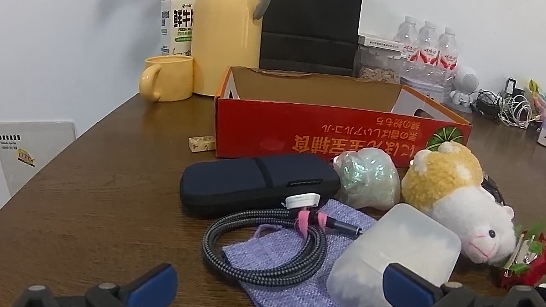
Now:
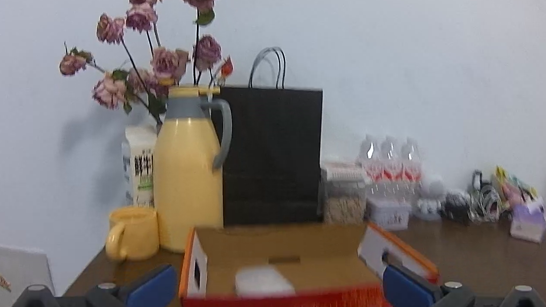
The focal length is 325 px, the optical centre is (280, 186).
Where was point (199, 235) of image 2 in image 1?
[235, 73]
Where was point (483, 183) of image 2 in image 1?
[516, 90]
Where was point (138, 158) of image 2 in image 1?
[177, 12]
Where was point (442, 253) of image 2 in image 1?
[471, 135]
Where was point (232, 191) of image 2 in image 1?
[269, 50]
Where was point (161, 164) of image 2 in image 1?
[202, 12]
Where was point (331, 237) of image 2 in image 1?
[365, 93]
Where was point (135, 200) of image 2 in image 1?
[171, 51]
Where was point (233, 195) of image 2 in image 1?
[269, 53]
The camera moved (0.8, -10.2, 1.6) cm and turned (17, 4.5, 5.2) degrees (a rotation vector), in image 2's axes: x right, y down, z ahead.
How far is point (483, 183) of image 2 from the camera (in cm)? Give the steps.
Match in image 1: (516, 90)
Lens distortion: too large to triangulate
Depth by eye ≈ 89.4 cm
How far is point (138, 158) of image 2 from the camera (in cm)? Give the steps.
Match in image 1: (177, 12)
Lens distortion: too large to triangulate
Depth by eye ≈ 63.2 cm
